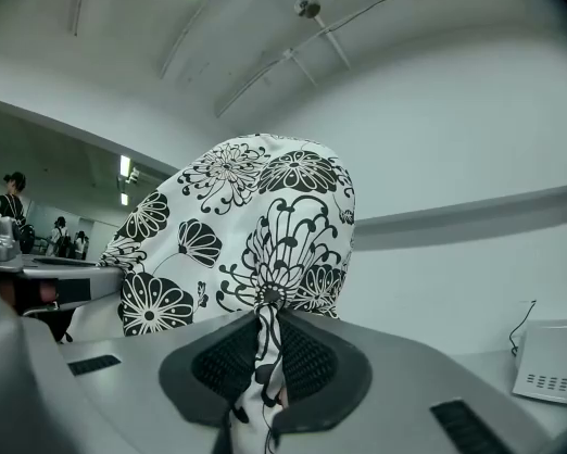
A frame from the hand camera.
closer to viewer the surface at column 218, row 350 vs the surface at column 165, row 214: the surface at column 218, row 350
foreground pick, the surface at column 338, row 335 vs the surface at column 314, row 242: the surface at column 338, row 335
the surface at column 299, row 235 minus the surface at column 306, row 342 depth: 0.039 m
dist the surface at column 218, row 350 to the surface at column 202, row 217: 0.105 m
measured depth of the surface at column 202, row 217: 0.132 m
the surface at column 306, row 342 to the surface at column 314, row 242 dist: 0.063 m
